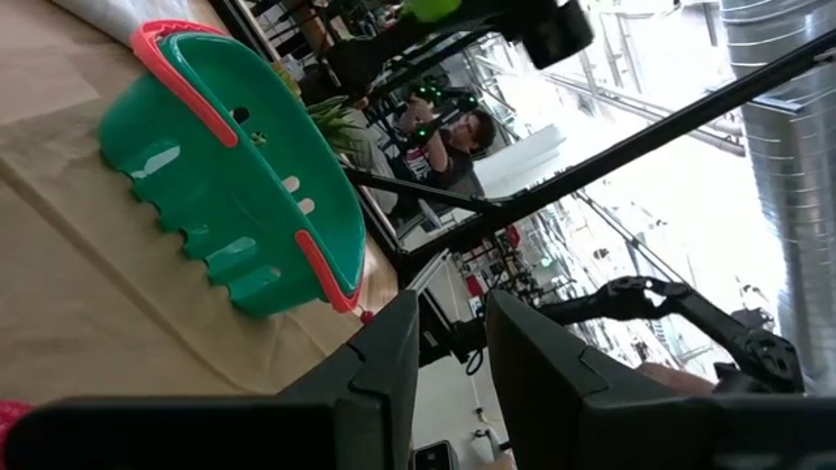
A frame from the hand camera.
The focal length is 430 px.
### What's the distance from the claw tips to the basket at [210, 136]?
approximately 0.217 metres

